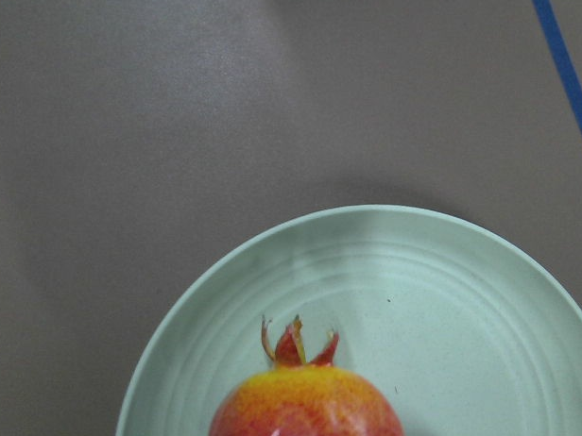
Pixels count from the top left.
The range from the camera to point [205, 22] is 225 millimetres.
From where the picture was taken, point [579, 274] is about 233 millimetres away.
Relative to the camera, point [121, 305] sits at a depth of 210 millimetres.
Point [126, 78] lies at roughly 219 millimetres from the camera.
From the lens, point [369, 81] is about 230 millimetres away.
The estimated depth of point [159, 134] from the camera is 218 millimetres.
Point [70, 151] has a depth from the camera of 214 millimetres.
